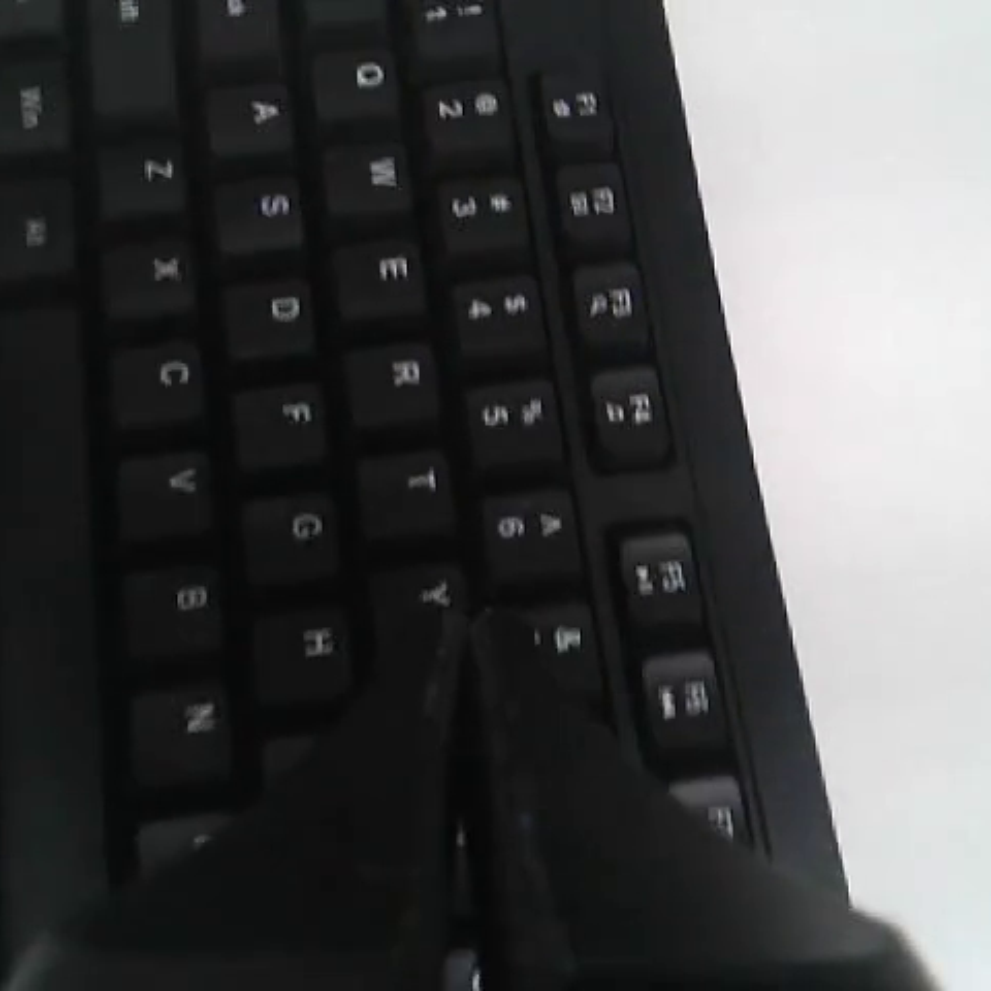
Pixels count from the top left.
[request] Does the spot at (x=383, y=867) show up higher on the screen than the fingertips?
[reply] No.
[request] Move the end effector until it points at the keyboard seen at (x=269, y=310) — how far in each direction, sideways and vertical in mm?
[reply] 31 millimetres to the left and 37 millimetres up.
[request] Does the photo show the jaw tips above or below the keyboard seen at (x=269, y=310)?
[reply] Below.
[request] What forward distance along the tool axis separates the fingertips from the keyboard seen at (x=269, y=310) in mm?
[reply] Approximately 68 millimetres.
